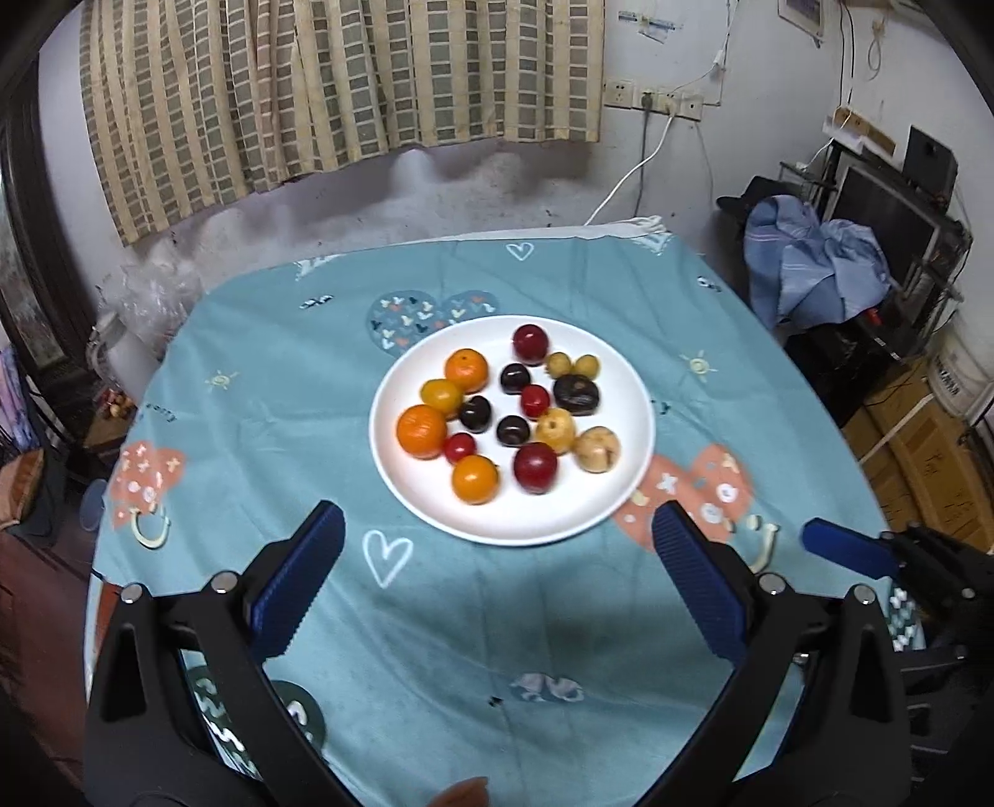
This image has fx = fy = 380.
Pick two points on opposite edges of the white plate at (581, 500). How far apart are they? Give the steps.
Actual size ~ 25.4 cm
Opposite edges: (369, 430), (654, 430)
Apparent size = 654 - 369 = 285 px
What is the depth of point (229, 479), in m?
0.317
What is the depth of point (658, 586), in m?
0.255
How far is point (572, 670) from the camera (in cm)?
21.9
